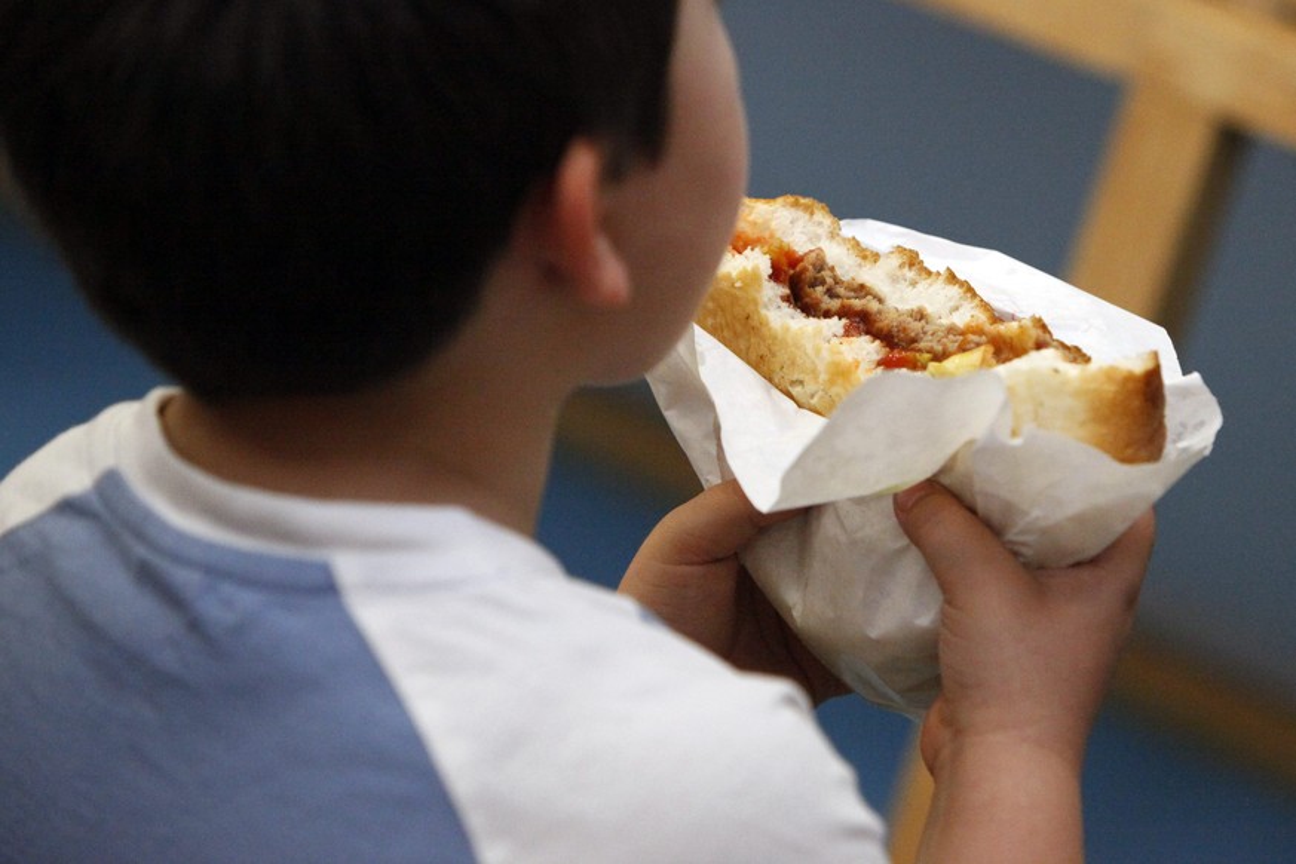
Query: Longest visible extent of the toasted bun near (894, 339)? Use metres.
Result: 0.124 m.
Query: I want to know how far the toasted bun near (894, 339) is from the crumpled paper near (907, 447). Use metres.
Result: 0.083 m.
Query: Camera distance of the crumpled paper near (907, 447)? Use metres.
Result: 0.562 m.
